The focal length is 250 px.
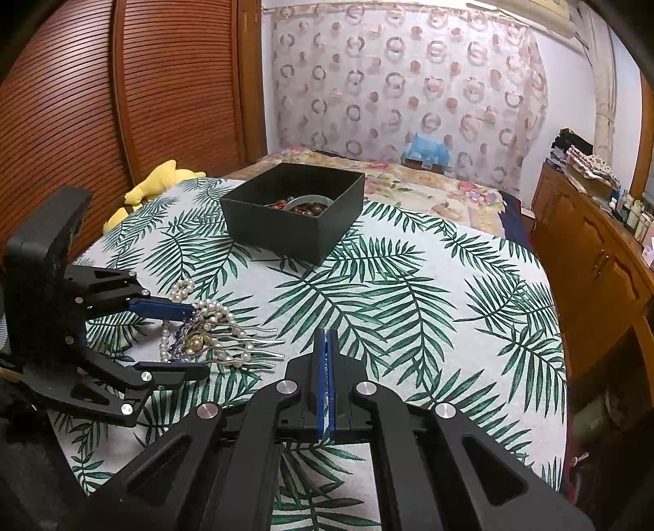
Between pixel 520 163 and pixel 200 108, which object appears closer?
pixel 200 108

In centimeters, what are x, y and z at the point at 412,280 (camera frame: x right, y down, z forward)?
(8.5, 0.4, 23.6)

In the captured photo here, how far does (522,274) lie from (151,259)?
46.8 centimetres

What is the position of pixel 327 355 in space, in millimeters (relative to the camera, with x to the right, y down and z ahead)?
(1, 34, 102)

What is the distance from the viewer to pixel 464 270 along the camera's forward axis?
0.804 feet

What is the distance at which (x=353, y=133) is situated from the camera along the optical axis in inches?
74.12

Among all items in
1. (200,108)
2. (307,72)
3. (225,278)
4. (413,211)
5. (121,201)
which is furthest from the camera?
(307,72)

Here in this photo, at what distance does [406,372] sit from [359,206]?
0.693 ft

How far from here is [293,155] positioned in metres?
1.383

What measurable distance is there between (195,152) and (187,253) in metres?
1.045

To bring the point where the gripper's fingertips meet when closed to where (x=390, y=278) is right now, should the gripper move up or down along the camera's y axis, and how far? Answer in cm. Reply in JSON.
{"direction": "up", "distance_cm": 3.4}

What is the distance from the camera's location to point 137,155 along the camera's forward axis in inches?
28.43

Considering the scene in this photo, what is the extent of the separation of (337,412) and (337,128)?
2.254 m

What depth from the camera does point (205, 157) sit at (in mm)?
1083

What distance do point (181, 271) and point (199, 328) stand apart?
96 mm

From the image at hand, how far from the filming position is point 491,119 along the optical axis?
1304 mm

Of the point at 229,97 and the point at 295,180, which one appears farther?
the point at 229,97

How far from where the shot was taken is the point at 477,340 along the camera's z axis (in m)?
0.181

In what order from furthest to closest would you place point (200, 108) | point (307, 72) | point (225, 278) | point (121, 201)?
1. point (307, 72)
2. point (200, 108)
3. point (121, 201)
4. point (225, 278)

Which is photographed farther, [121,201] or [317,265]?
[121,201]

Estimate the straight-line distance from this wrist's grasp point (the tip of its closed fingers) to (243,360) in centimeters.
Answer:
8.2

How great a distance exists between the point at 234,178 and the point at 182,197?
2.483 ft

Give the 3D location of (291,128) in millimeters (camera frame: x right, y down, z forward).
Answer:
(-323, -1378, 2058)

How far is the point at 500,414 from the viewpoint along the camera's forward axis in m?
0.131

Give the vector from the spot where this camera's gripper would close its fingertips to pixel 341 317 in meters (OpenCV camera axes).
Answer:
(0.012, -0.002, 0.077)

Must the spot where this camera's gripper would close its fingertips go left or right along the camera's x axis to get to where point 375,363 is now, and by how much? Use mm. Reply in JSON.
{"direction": "right", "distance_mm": 35}

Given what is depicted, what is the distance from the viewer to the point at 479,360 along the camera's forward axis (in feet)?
0.547
